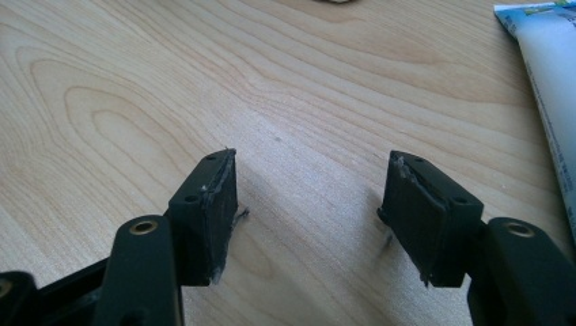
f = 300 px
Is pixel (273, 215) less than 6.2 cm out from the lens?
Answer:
No.
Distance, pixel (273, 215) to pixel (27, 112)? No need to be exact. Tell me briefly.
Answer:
The distance of pixel (273, 215) from pixel (27, 112) is about 12 cm.
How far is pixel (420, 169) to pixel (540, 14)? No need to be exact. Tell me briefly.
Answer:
Straight-line distance, pixel (420, 169) to pixel (540, 14): 13 cm.
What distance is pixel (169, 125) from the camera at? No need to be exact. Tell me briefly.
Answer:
Looking through the camera, pixel (169, 125) is about 13 cm away.
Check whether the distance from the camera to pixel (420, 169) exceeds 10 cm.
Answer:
No.
